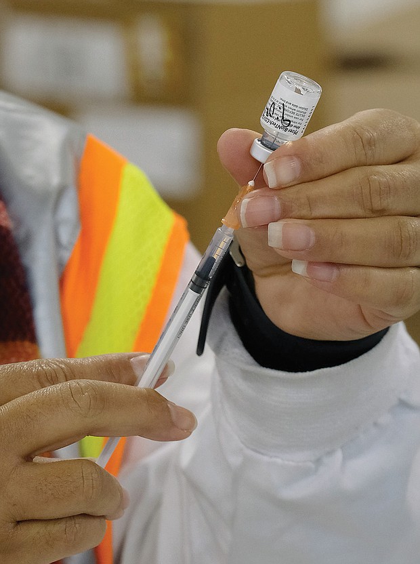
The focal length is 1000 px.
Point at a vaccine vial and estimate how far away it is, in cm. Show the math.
Location: (286, 112)
Opposite edges: (258, 160), (307, 77)
Size in pixels = √((307 - 258)² + (160 - 77)²) = 96 px
Physical size ≈ 3.4 cm
Depth = focal length · physical size / size in pixels = 1000 · 3.4 / 96 = 35.4 cm
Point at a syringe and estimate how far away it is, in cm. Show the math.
Location: (276, 133)
Opposite edges: (102, 466), (305, 78)
Size in pixels = √((305 - 102)² + (466 - 78)²) = 438 px
Physical size ≈ 16.4 cm
Depth = focal length · physical size / size in pixels = 1000 · 16.4 / 438 = 37.4 cm
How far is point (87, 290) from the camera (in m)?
0.50
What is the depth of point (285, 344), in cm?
42.7
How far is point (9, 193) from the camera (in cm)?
50.0
